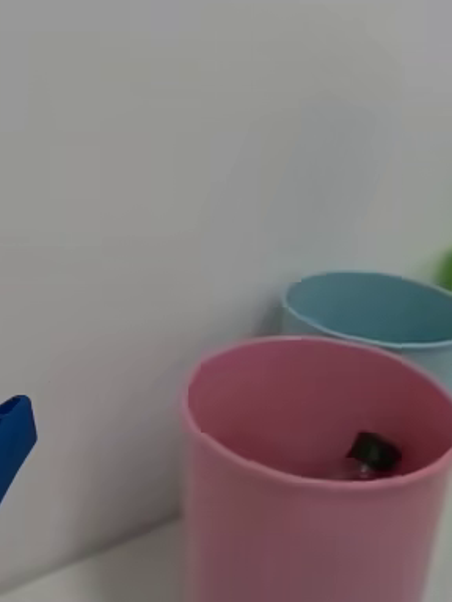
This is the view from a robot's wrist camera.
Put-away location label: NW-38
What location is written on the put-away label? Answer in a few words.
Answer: NW-38
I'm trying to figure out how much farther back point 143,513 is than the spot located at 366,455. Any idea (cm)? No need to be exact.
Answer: Around 14 cm
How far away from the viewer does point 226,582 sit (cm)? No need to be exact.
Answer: Around 34 cm
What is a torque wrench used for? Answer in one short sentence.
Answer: A torque wrench is used to tighten a bolt or nut to a specific torque.
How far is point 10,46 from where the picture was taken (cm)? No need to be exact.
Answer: Around 36 cm
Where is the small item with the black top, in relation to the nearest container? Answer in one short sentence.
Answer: The small item with the black top is inside the pink container.
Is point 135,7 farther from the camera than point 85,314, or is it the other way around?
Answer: Point 85,314
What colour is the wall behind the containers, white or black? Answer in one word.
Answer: White
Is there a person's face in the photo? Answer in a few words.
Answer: No, there isn't.
